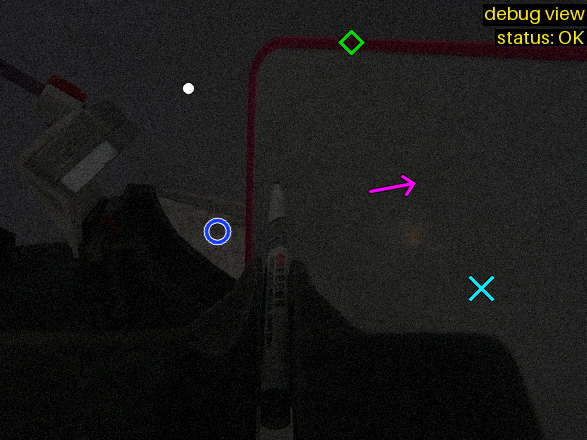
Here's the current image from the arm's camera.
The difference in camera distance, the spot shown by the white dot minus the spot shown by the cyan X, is four hundred forty-two millimetres.
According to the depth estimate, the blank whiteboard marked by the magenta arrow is one hundred eighty-six millimetres from the camera.
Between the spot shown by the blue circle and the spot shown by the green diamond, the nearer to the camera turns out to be the spot shown by the green diamond.
